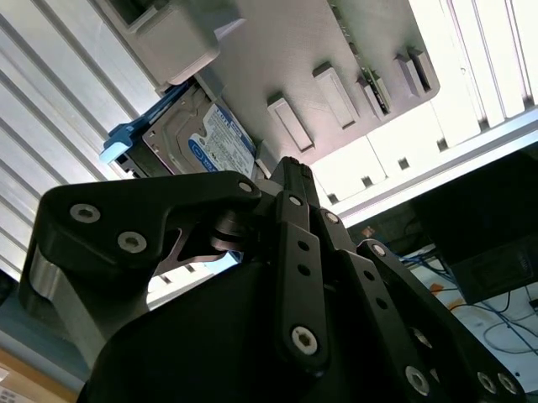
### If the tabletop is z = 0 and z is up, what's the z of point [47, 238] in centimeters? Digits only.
25.2

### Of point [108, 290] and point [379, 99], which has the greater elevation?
point [108, 290]

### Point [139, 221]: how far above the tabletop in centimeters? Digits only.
24.2

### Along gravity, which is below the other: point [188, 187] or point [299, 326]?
point [188, 187]

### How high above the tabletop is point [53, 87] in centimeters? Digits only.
0.0

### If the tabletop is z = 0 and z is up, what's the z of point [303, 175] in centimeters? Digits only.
17.3

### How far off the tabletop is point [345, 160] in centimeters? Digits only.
0.0

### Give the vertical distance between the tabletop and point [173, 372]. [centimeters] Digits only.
27.6

